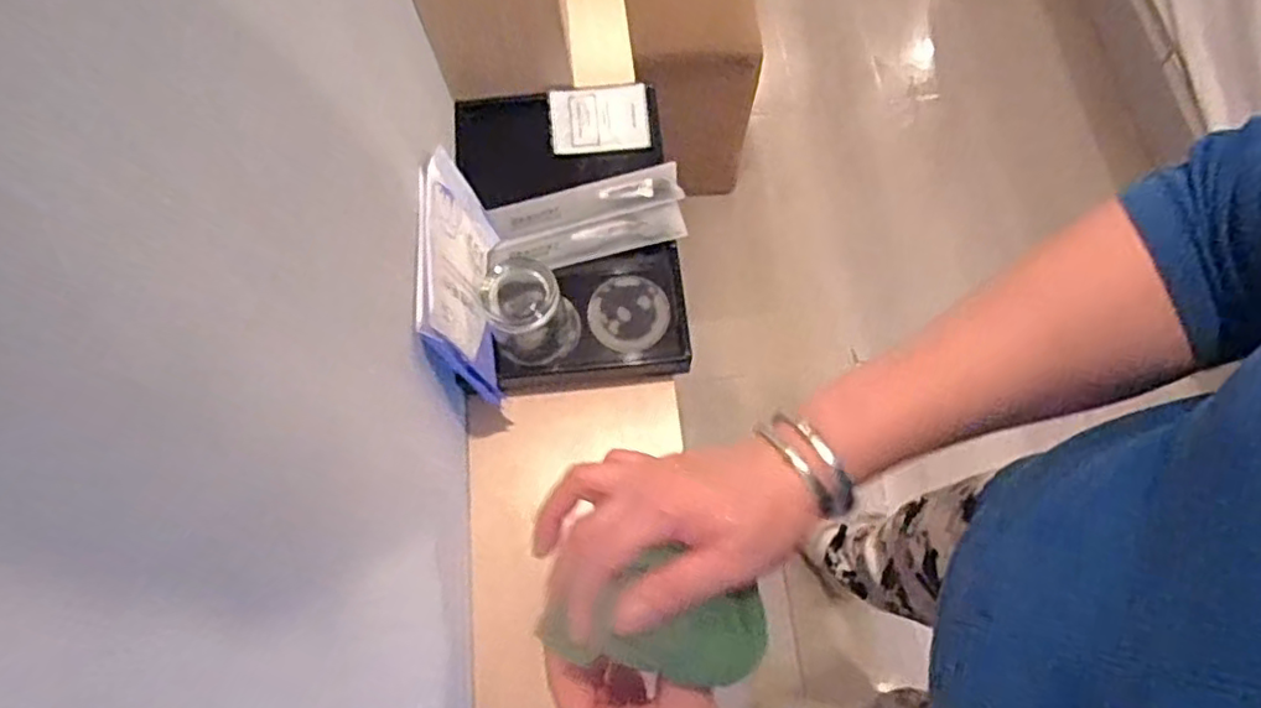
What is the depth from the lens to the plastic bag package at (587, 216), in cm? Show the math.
Opposite edges: (495, 246), (682, 199)
Real size parallel to the image plane: about 18.9 cm
Size in pixels = sqrt((682 - 495)^2 + (246 - 199)^2) = 193 px
Focal length: about 750 px
Depth = focal length * real size / size in pixels = 750 * 18.9 / 193 = 73.4 cm
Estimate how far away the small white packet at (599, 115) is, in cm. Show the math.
Opposite edges: (549, 124), (649, 115)
Real size parallel to the image plane: about 10.3 cm
Size in pixels = sqrt((649 - 549)^2 + (124 - 115)^2) = 100 px
Depth = focal length * real size / size in pixels = 750 * 10.3 / 100 = 77.3 cm
